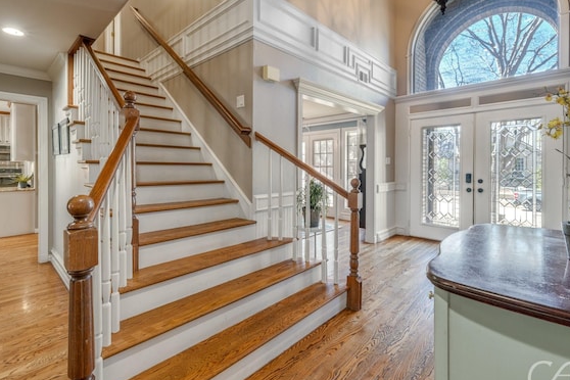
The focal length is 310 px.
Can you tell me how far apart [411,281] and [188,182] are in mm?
2519

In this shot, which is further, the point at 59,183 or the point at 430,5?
the point at 430,5

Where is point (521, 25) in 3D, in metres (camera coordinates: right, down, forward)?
(3.31, -2.32, 4.42)

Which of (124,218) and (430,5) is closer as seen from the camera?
(124,218)

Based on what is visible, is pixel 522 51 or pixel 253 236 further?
pixel 522 51

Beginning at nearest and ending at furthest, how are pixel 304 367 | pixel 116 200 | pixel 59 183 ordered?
pixel 116 200
pixel 304 367
pixel 59 183

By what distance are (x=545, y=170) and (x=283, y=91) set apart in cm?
357

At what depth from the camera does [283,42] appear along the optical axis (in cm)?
322

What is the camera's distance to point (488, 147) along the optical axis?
14.9 ft

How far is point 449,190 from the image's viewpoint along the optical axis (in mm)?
4954

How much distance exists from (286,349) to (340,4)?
4111mm

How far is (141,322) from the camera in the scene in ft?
5.42

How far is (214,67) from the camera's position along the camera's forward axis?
132 inches

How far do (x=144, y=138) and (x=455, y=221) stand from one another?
4621mm

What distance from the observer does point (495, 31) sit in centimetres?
462

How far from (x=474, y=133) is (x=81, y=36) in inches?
200

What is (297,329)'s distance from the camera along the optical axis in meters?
2.16

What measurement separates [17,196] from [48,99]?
266 centimetres

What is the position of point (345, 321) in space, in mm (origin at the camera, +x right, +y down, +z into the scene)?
(475, 1034, 2470)

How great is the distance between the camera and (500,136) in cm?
448

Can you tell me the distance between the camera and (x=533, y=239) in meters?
1.50

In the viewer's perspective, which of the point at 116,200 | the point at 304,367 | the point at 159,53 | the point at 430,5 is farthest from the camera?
the point at 430,5

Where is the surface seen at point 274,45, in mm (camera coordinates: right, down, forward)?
(-114, -1482, 3117)
